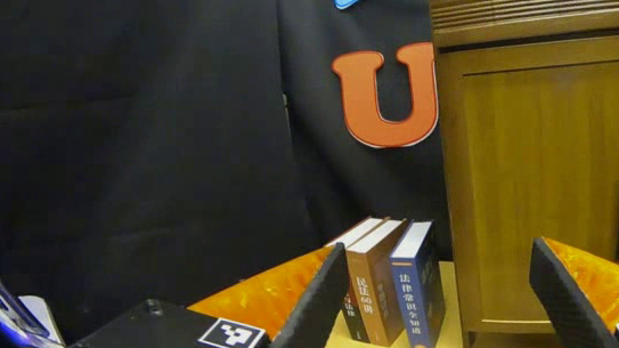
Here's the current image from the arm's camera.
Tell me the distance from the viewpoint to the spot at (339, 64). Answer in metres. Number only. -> 0.963
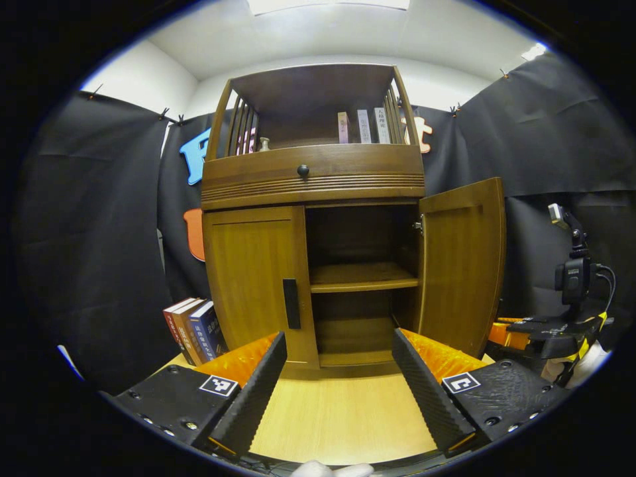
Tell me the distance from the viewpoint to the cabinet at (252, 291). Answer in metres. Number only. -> 0.484
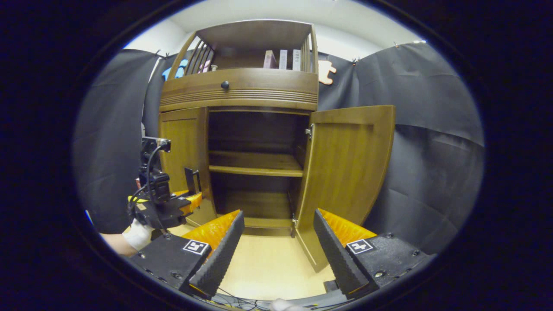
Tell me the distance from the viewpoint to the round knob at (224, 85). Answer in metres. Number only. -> 0.338
